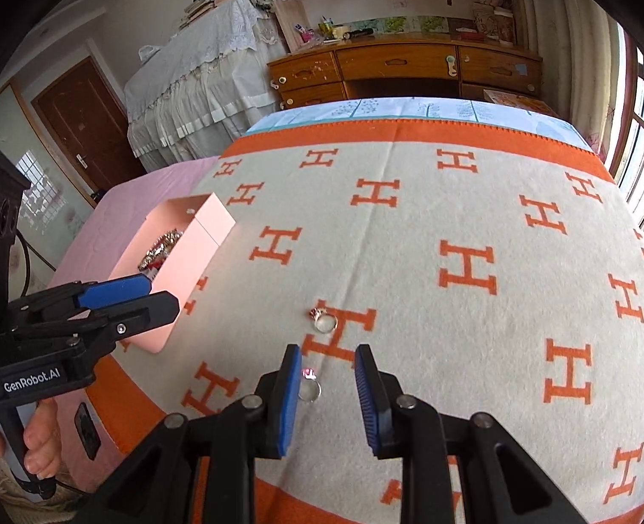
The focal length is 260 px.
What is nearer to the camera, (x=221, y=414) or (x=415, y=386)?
(x=221, y=414)

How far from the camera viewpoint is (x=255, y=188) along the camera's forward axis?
1.082 feet

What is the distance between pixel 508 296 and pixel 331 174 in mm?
228

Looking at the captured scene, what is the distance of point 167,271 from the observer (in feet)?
0.722

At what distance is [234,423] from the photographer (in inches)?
2.52

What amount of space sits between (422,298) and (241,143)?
44.8cm

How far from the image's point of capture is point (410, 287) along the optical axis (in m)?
0.182

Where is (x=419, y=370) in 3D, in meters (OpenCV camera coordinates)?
(0.062, 0.067, 0.145)

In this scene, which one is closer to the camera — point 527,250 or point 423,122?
point 527,250

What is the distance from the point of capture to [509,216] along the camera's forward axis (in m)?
0.191

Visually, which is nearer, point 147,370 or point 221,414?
point 221,414

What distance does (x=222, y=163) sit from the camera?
427 mm

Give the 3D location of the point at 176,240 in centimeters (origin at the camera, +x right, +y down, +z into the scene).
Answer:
(-18.1, -3.0, 28.8)

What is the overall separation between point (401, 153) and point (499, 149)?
131 mm

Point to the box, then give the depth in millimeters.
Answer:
(186, 255), 240 millimeters

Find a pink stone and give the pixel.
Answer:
(309, 374)

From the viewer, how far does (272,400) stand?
3.10 inches

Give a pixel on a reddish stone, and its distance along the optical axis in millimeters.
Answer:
[325,321], 186 millimeters

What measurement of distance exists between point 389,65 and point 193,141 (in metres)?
1.222

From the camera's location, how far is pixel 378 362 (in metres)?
0.156
